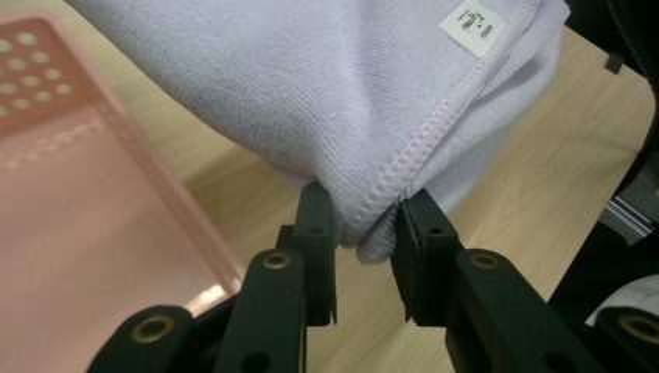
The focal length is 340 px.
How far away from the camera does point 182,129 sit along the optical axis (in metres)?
0.307

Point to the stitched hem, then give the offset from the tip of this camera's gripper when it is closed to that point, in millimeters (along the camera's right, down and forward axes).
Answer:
(403,167), offset (10, -13, -23)

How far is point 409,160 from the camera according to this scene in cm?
9.1

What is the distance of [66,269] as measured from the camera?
0.236 metres

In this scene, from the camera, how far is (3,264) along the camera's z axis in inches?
9.09

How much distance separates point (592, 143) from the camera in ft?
1.290

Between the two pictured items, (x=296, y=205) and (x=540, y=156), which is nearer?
(x=296, y=205)

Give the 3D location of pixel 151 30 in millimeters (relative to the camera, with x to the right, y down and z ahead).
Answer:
(-56, -49, 106)

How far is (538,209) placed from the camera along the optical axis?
334mm

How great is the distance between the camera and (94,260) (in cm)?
24.2

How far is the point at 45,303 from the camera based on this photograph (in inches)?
8.86

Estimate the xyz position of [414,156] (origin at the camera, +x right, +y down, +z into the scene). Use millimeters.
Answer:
(23, -8, 92)

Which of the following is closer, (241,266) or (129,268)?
(241,266)

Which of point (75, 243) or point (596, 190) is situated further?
point (596, 190)

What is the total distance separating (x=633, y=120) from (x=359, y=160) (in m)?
0.511

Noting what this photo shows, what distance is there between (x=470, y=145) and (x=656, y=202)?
1.685 meters

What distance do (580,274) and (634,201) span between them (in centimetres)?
123.2

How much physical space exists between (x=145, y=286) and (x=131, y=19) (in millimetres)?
192
